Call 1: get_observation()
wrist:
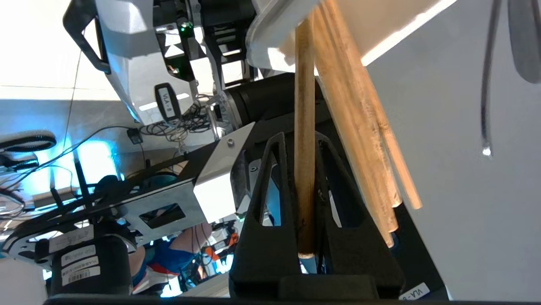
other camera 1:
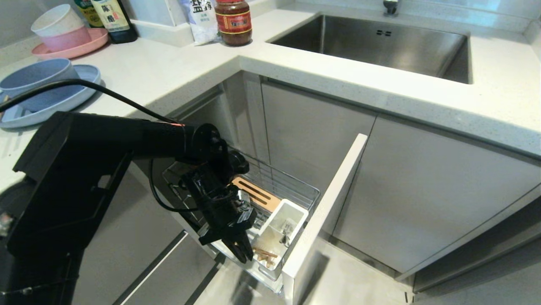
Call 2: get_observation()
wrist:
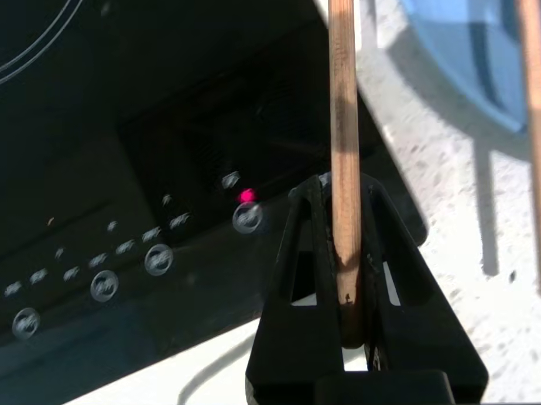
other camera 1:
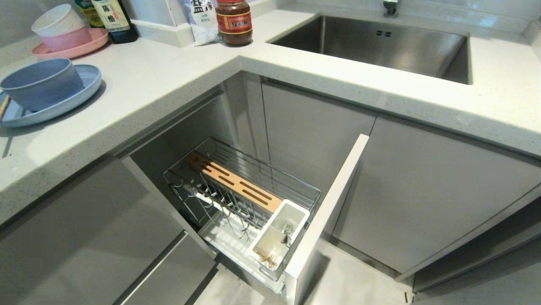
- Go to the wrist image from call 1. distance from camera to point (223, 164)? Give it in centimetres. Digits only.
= 35.3
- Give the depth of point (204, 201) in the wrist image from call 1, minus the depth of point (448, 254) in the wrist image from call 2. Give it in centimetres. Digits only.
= 21.7
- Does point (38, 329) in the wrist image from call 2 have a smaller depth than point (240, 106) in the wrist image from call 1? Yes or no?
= yes
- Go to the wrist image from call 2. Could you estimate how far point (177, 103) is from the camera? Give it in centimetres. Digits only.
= 18.8
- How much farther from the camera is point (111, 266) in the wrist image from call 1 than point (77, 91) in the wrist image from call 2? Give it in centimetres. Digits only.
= 13.7
